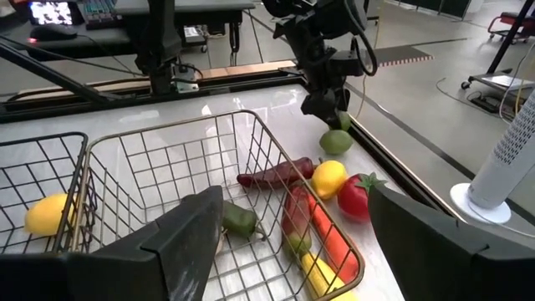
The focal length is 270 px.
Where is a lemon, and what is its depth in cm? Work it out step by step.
Pixel: (43, 214)
Edge pixels: (38, 234), (49, 196)
Size in pixels = √((49 - 38)² + (234 - 196)²) = 40 px
True size ≈ 4.9 cm
Distance = focal length × true size / size in pixels = 270 × 4.9 / 40 = 33.1 cm
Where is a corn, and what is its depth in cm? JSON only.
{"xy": [322, 275], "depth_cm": 27.9}
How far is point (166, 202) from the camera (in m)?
0.423
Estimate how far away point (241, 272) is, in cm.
33.8
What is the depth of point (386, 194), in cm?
9.6
